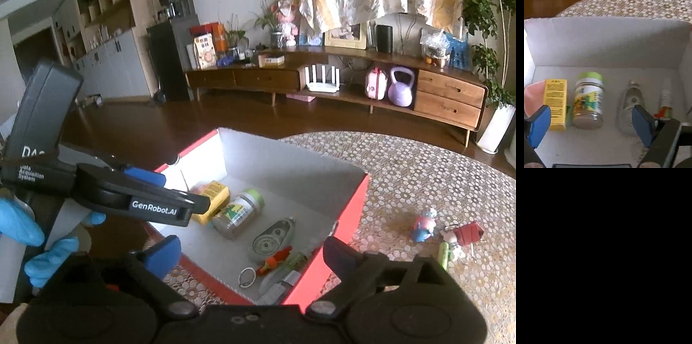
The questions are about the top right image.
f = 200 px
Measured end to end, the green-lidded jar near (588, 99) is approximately 8.6cm.
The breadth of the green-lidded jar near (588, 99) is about 4.0cm.
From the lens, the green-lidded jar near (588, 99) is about 27.6cm away.
